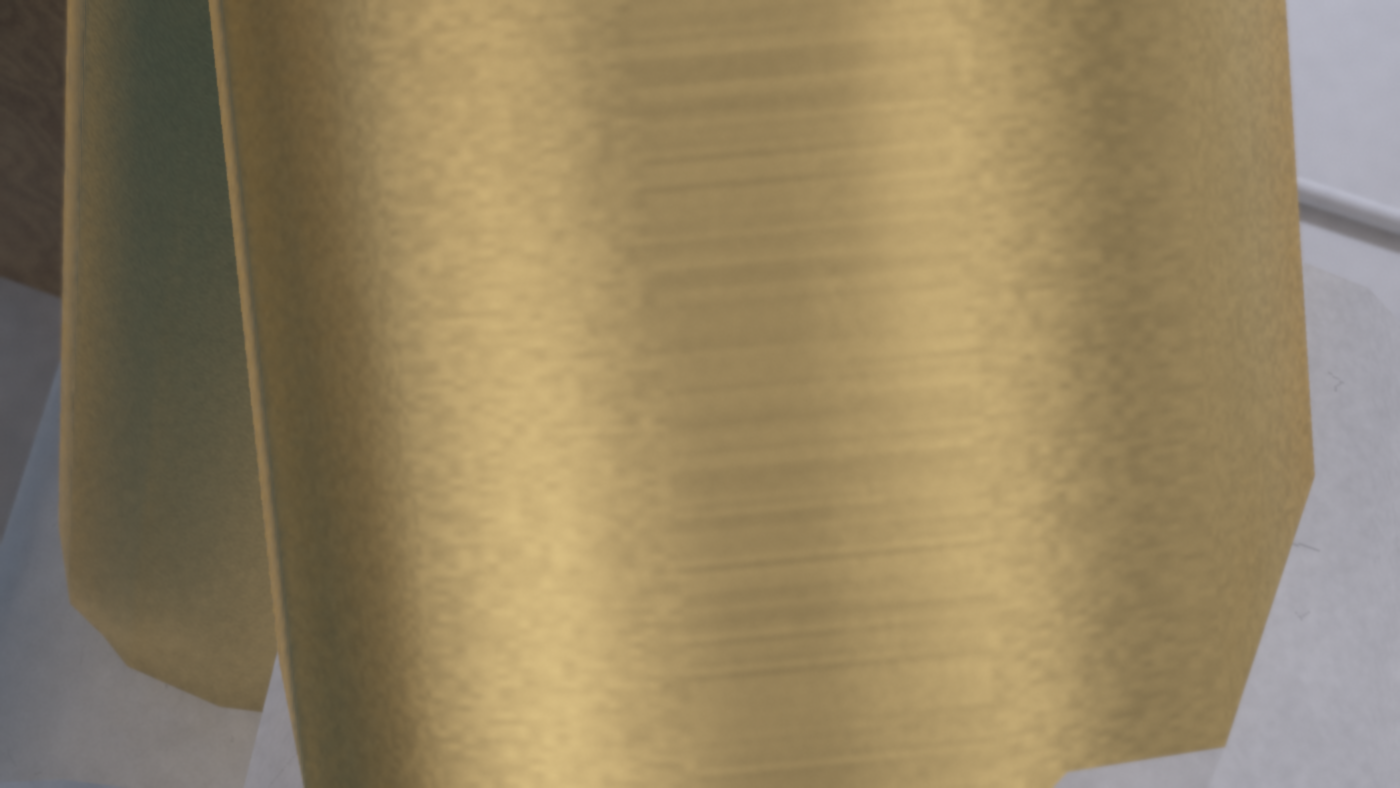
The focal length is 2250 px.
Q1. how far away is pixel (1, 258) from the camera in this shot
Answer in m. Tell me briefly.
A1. In camera coordinates, pixel (1, 258) has a depth of 0.65 m.

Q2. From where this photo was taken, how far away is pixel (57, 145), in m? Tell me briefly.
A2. The image puts pixel (57, 145) at a depth of 0.58 m.

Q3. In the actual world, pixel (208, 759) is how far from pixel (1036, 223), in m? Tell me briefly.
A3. The distance from pixel (208, 759) to pixel (1036, 223) is 0.29 m.

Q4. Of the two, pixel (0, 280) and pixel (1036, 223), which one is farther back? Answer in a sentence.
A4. Looking at pixel (0, 280) and pixel (1036, 223), the one further back is pixel (0, 280).

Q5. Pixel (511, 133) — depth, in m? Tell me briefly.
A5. The camera sees pixel (511, 133) at a depth of 0.14 m.

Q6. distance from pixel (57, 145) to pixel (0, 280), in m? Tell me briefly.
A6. The distance of pixel (57, 145) from pixel (0, 280) is about 0.10 m.

